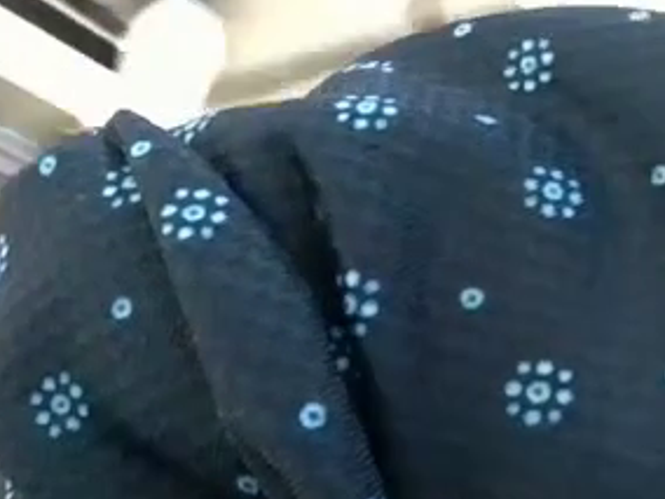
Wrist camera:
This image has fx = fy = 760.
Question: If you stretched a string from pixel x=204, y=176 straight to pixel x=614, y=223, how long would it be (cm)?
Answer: 4.4 cm

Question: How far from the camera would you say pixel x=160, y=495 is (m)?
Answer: 0.076 m

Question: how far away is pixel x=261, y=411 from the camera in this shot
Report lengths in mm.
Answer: 68 mm

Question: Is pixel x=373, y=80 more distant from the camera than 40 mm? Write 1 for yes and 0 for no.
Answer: 1

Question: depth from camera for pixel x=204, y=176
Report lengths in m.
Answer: 0.081 m

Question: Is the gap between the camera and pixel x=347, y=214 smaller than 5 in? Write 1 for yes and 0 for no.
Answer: 1

